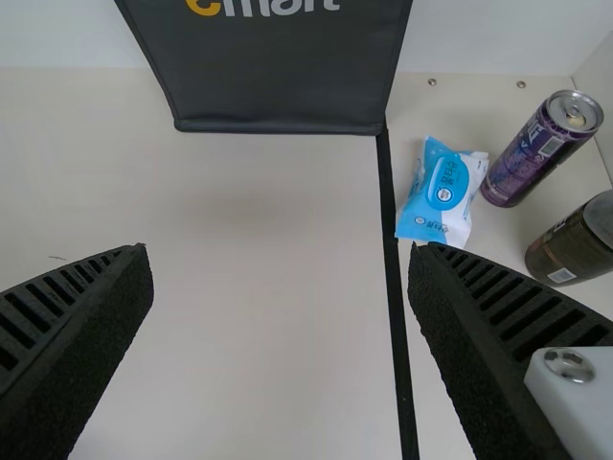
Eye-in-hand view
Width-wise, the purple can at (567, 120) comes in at 5.3 cm.
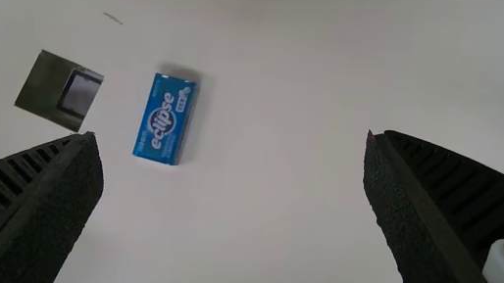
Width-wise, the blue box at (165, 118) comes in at 3.9 cm.
